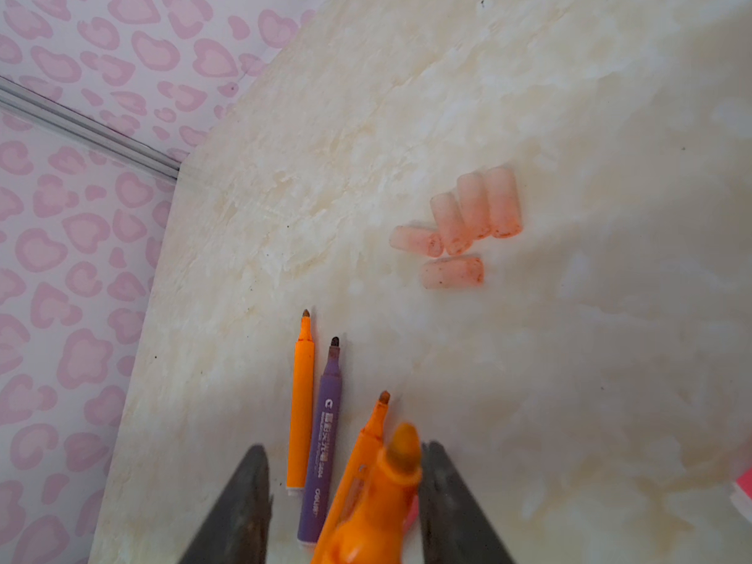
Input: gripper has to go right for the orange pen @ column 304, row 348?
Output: No.
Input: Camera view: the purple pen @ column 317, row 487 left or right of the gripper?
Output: Left.
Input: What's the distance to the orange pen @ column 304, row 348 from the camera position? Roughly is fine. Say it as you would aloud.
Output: Thirty-two centimetres.
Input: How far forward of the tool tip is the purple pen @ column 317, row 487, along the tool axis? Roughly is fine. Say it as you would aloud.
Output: Eleven centimetres.
